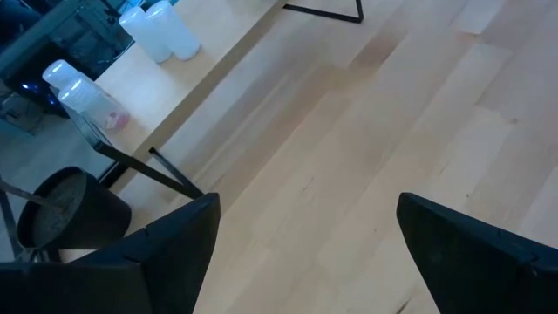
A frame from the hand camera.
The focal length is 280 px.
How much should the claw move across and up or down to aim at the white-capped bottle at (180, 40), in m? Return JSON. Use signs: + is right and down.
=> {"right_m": -0.131, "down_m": -0.075}
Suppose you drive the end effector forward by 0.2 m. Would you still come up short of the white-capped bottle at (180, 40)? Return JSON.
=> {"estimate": true}
